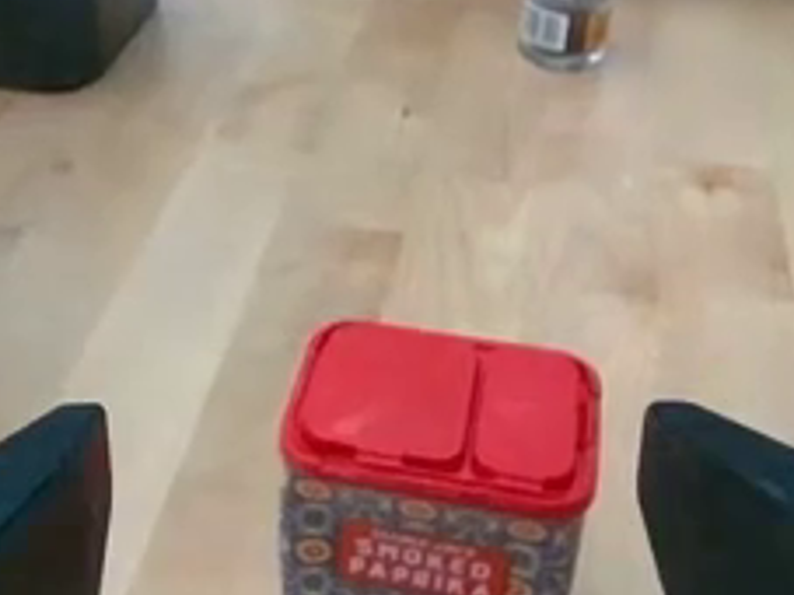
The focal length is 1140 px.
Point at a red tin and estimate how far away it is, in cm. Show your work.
Location: (438, 516)
Edge pixels: (280, 493), (580, 543)
Size in pixels = √((580 − 280)² + (543 − 493)²) = 304 px
Actual size ≈ 6.3 cm
Depth = focal length × actual size / size in pixels = 1140 × 6.3 / 304 = 23.6 cm
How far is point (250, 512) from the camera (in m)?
0.323
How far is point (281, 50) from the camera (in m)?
0.554
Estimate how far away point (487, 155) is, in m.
0.476
